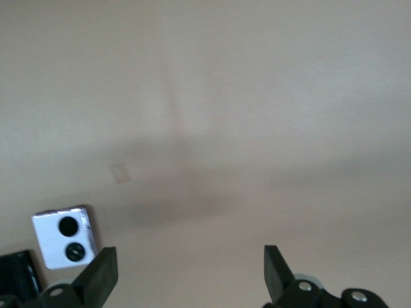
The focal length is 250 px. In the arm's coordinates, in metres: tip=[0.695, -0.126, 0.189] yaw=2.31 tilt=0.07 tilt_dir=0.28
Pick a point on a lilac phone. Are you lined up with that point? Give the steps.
Lilac phone: at (64, 236)
Where the gripper would land: (205, 179)
Error right in the picture ≈ -0.208 m
Error up in the picture ≈ -0.083 m
Picture right, in the arm's axes = (cos(yaw), sin(yaw)) = (cos(2.31), sin(2.31)) = (-0.674, 0.739)
Picture up, in the arm's axes = (-sin(yaw), cos(yaw)) = (-0.739, -0.674)
Move = error right × picture right + error up × picture up = -0.208 × (-0.674, 0.739) + (-0.083) × (-0.739, -0.674) = (0.202, -0.098) m
Goal = tip + move = (0.695, -0.126) + (0.202, -0.098) = (0.897, -0.224) m
Distance to move = √(0.202² + (-0.098)²) = 0.225 m
Lined up (within 0.02 m)? 0.225 ≥ 0.02, so no
